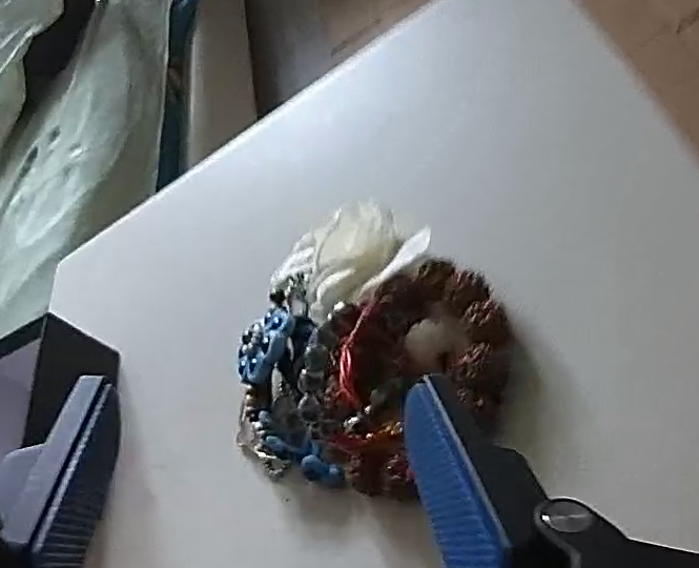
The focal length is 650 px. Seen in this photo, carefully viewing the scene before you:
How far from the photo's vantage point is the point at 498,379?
0.228 m

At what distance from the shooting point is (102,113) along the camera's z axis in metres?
0.699

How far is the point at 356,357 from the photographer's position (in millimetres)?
254

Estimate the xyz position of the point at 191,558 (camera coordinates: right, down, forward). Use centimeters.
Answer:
(-7.0, 13.1, 28.2)

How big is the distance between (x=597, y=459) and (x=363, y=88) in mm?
257

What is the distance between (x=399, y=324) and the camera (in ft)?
0.847

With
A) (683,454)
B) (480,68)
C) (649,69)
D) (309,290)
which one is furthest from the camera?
(649,69)

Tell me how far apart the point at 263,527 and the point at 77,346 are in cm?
17.2

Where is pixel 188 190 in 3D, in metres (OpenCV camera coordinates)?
(-0.112, -0.065, 0.440)

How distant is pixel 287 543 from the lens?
25.8 cm

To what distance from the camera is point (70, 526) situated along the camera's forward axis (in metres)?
0.087

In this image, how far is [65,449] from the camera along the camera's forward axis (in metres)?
0.095

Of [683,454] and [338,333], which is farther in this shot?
[338,333]

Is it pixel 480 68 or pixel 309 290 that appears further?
pixel 480 68

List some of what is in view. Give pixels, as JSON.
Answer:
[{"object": "box", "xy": [26, 398]}]

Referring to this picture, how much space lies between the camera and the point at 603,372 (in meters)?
0.215

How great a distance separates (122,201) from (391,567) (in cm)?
52.1

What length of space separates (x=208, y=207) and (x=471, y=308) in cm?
22.9
